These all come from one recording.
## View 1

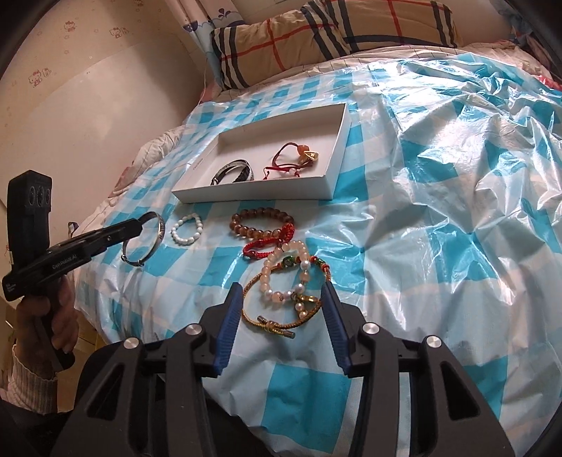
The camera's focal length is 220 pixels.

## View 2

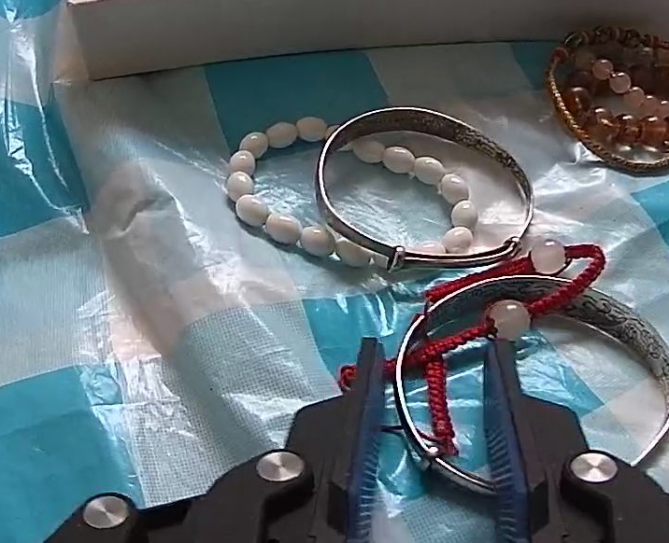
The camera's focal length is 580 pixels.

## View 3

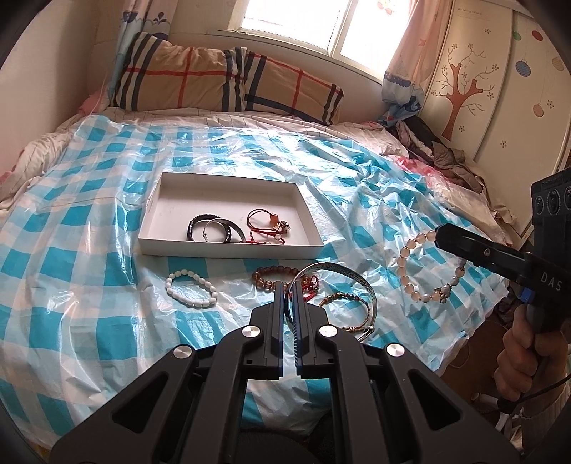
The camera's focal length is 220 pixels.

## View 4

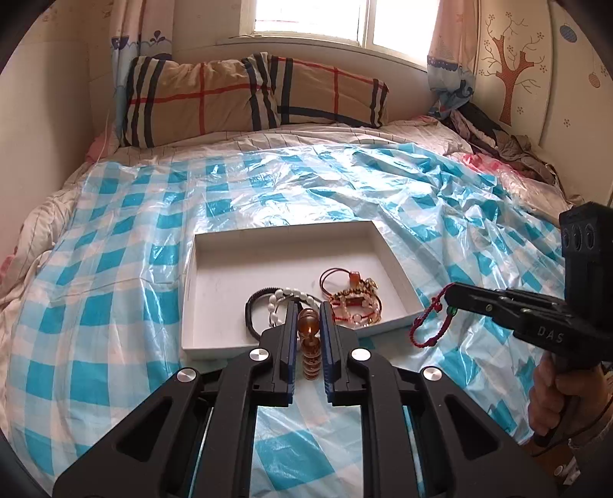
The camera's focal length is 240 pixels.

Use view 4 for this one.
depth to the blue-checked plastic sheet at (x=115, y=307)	0.239 metres.
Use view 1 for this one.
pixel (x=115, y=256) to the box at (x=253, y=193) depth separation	0.064 metres.
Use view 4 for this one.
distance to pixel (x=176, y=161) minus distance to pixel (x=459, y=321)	0.369 metres.
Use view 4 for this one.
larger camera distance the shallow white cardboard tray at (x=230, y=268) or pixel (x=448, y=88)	Pixel (x=448, y=88).
